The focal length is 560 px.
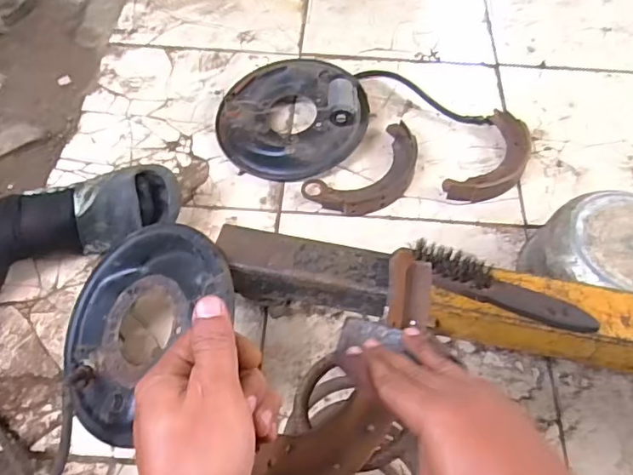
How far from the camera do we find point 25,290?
2.758 feet

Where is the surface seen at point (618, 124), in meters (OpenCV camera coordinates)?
(0.557, -0.207, 1.025)

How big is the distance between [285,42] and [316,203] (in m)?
0.421

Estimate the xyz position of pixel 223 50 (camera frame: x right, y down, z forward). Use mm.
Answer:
(-190, -380, 1133)

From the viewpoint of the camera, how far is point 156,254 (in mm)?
753

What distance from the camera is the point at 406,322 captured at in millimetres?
456

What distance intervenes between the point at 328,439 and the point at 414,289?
0.458 feet

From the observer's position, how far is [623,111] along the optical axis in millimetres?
1055

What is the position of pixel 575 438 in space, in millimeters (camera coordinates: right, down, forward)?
(335, 260, 720)

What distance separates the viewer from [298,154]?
0.945m

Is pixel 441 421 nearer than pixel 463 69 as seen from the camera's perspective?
Yes

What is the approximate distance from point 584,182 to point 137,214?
0.739 m

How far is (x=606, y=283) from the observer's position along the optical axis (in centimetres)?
71.1

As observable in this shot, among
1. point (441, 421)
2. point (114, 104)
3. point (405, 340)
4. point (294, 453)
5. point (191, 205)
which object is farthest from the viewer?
point (114, 104)

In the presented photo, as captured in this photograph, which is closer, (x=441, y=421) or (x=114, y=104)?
(x=441, y=421)

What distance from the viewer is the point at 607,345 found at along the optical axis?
2.087 ft

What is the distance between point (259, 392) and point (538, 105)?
3.065 feet

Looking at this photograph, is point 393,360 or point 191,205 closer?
point 393,360

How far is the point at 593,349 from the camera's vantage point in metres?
0.645

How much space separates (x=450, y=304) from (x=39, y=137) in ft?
2.550

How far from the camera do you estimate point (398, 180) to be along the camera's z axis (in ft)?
2.989

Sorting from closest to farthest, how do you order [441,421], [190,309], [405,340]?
[441,421] < [405,340] < [190,309]

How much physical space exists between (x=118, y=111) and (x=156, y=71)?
0.404 feet
